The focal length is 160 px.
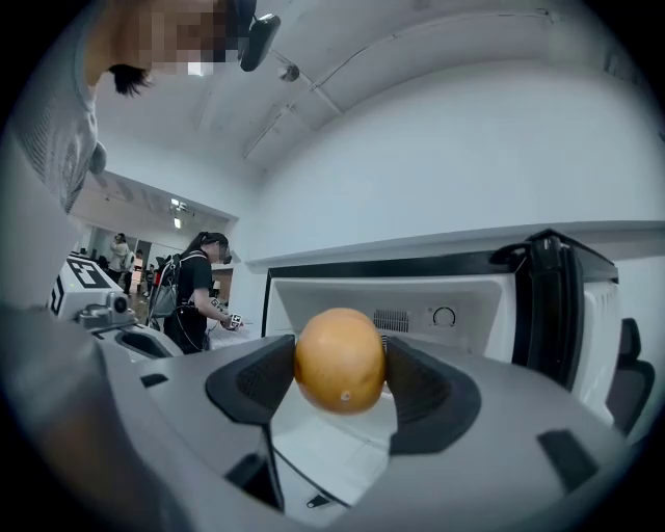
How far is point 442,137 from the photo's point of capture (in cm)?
62.9

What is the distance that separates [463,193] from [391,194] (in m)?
0.36

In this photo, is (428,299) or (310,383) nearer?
(310,383)

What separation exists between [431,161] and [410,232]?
40.8 centimetres

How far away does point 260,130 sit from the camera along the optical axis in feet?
5.54

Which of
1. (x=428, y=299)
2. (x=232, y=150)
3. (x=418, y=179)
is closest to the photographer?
(x=428, y=299)

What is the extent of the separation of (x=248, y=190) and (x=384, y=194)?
2.23m

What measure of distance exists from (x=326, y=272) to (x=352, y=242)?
68.2cm

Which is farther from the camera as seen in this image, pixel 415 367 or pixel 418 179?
pixel 418 179

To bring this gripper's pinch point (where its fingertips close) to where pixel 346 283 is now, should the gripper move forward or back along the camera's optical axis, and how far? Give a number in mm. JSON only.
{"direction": "forward", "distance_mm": 103}

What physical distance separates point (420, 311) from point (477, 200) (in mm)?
584

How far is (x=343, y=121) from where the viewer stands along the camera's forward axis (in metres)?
1.27

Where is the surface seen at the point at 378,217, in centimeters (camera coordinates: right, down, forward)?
(22.6, -23.2, 81.3)

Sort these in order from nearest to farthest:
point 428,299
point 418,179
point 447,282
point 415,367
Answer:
point 415,367
point 447,282
point 428,299
point 418,179

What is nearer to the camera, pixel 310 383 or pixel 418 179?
pixel 310 383

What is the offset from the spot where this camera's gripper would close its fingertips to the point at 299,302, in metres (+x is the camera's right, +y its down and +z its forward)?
(-0.082, 0.049, 0.260)

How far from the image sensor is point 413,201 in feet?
2.30

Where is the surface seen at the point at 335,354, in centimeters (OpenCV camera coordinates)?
(-0.1, 5.2, 7.9)

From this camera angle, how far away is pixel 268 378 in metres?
0.06

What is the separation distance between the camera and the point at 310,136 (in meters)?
1.64

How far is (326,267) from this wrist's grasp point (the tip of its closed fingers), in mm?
135

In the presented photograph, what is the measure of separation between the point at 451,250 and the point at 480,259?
0.58m

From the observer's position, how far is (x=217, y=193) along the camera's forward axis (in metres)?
1.79

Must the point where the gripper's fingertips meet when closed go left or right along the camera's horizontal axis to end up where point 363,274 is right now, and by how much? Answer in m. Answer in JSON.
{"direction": "right", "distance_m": 0.040}

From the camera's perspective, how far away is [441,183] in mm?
619

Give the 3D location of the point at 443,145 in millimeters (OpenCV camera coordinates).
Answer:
(562, -607, 624)

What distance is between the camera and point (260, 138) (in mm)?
1734
